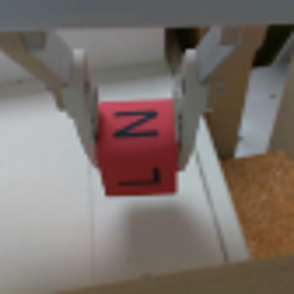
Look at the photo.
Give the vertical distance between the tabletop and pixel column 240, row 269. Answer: 0.067 m
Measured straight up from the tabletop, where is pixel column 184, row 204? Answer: 0.000 m
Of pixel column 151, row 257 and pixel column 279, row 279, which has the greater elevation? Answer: pixel column 279, row 279
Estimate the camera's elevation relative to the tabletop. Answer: 0.199 m
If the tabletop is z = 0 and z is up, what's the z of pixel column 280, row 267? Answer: 0.067 m
